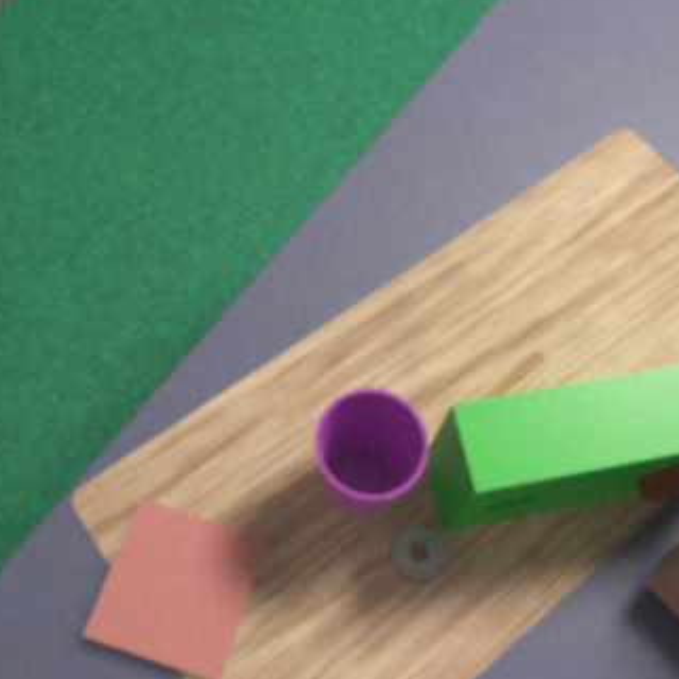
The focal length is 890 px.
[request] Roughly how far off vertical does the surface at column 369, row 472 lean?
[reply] 90 deg
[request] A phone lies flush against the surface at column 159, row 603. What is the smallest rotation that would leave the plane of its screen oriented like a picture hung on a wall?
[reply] 90 deg
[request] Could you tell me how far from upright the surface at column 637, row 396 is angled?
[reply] 90 deg
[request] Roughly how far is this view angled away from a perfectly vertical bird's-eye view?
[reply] 24 deg
